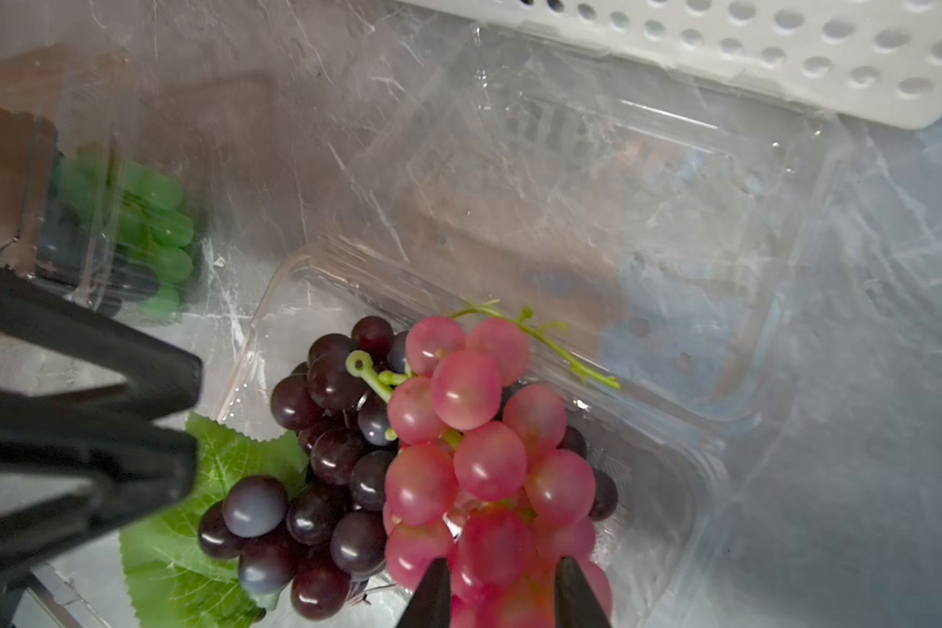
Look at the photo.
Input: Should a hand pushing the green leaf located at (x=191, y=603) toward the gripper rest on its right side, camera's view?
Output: no
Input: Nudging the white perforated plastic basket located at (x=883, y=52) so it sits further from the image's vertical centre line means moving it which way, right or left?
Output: right
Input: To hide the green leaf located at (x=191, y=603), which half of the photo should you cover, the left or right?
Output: left
